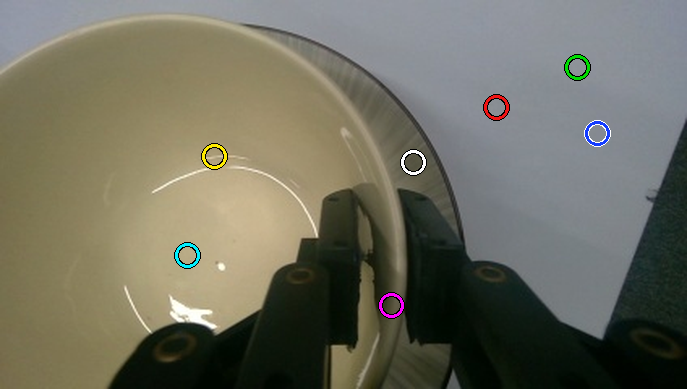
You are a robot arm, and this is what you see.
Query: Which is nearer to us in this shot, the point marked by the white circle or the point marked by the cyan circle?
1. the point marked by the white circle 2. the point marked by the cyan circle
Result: 1. the point marked by the white circle
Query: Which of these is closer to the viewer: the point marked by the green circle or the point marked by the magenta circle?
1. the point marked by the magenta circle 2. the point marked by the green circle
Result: 1. the point marked by the magenta circle
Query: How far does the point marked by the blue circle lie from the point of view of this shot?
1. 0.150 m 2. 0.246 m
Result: 1. 0.150 m
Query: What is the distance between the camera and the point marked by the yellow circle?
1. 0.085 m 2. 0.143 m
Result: 2. 0.143 m
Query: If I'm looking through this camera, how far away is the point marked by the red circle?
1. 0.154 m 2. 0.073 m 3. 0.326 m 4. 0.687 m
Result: 1. 0.154 m
